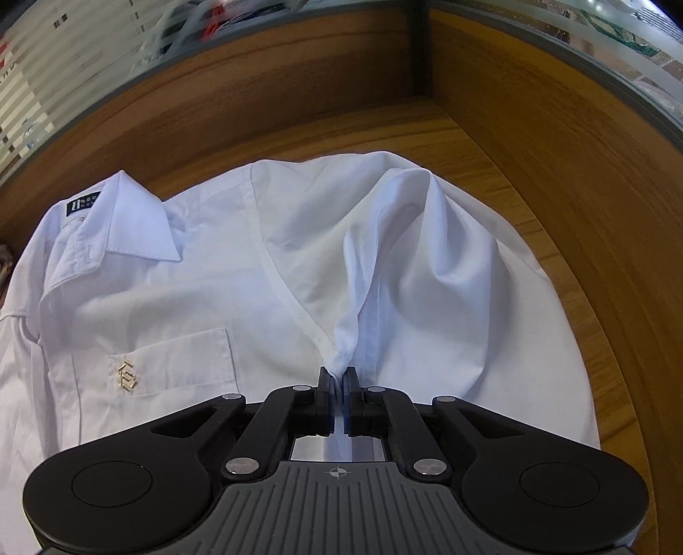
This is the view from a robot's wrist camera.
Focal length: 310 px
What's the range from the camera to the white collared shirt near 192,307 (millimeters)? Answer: Somewhere near 185 mm.
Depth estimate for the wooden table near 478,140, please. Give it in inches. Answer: Somewhere near 11.1 in.
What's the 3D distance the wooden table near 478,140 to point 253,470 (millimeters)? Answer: Approximately 343 mm.
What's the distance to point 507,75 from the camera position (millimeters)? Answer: About 196 mm from the camera.
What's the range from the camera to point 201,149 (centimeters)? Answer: 35.6 cm from the camera.
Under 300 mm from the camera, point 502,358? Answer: Yes.
